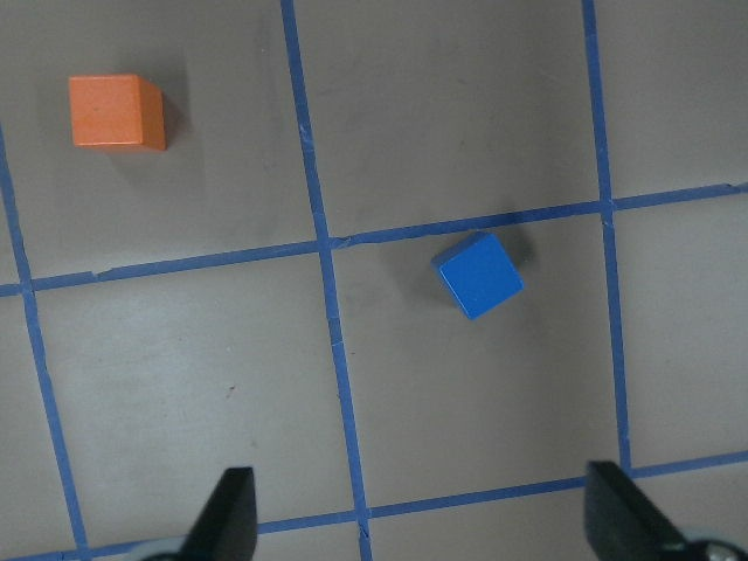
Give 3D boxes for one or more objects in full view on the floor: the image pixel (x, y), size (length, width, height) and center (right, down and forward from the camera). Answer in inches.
- orange cube: [109, 112]; [2.2, 2.0, 2.0]; [-7.3, -4.7, 16.0] in

